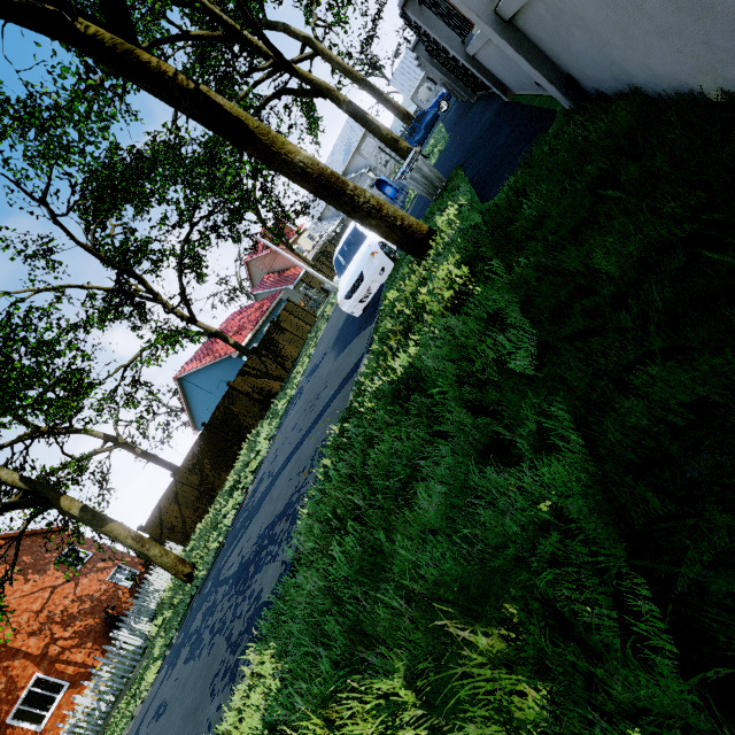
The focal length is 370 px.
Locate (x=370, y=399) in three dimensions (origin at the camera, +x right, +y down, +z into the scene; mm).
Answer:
(32, 356, 4141)

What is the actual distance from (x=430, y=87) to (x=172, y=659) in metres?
58.3

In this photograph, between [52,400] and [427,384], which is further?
[52,400]

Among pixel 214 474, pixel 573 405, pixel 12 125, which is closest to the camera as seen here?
pixel 573 405

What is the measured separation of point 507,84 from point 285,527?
8.10 m

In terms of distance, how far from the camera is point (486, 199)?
16.1 feet

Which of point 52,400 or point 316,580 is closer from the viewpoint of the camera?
point 316,580

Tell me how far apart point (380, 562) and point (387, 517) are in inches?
14.9

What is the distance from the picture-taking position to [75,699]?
36.8 feet

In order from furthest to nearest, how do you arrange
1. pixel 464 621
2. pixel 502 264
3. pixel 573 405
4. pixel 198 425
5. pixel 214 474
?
1. pixel 198 425
2. pixel 214 474
3. pixel 502 264
4. pixel 573 405
5. pixel 464 621

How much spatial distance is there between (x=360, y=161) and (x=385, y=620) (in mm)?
59012

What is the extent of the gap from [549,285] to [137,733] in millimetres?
10220

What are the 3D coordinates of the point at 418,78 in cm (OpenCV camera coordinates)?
(639, -3610, 4594)

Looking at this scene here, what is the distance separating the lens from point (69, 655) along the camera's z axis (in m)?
16.2

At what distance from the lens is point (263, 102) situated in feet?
48.3

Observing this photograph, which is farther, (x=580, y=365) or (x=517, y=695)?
(x=580, y=365)

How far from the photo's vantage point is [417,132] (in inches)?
893

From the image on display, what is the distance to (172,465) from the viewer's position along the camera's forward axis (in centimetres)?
2159

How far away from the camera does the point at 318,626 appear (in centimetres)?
278

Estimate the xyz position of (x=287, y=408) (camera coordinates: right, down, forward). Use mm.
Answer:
(-3042, 1554, 14008)

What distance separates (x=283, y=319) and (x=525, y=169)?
892 inches

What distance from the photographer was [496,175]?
16.6ft

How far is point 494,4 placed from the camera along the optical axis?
132 inches
